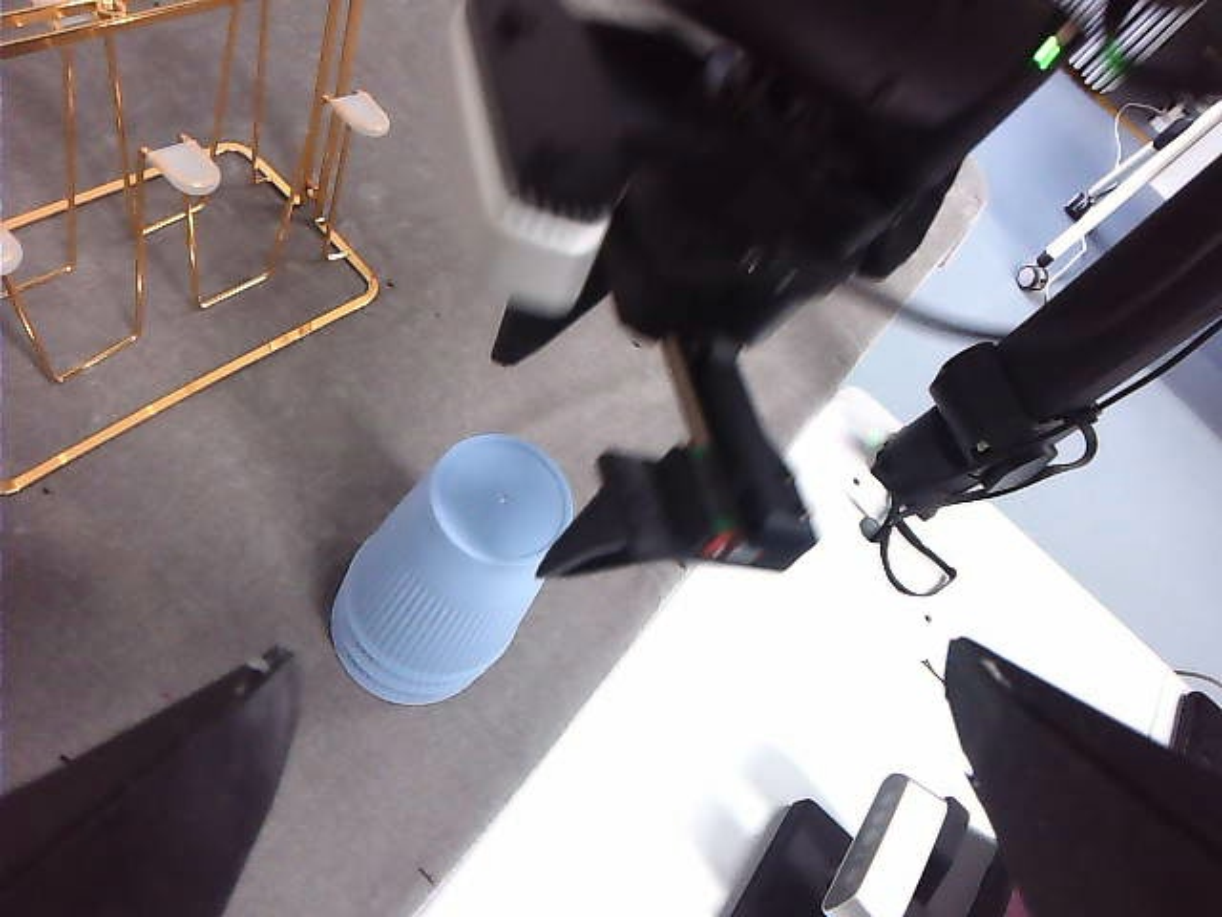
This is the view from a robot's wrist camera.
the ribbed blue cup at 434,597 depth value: 13.7 in
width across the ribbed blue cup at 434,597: 2.8 in
